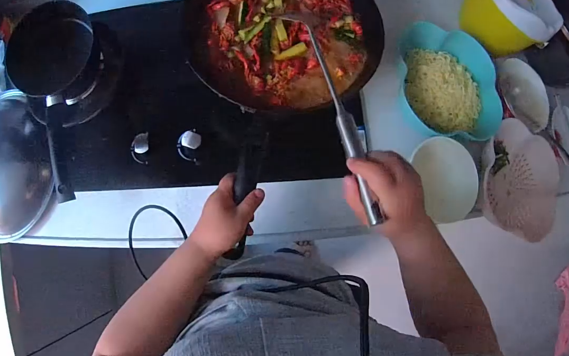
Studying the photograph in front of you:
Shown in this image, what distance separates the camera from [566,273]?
1368mm

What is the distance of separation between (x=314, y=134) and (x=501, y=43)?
1.645 feet

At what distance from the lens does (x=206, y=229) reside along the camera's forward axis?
389mm

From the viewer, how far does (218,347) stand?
9.13 inches

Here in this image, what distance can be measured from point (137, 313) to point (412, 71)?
2.106 feet

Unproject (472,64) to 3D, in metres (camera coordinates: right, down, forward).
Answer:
(0.413, -0.242, 0.598)

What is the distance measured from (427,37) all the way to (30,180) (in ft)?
2.863

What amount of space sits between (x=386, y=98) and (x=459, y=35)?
0.933ft

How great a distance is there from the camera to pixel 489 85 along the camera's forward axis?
0.568 meters

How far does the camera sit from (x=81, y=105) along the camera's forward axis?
519 mm

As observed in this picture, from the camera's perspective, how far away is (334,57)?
0.496 m

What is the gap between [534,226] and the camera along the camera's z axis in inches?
21.27

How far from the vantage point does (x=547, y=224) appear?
54.1 cm

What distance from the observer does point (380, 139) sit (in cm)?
56.8

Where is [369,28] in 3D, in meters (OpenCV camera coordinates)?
(0.146, -0.250, 0.500)

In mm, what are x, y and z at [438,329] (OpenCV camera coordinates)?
(208, 205, 373)

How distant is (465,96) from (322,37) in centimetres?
32.0
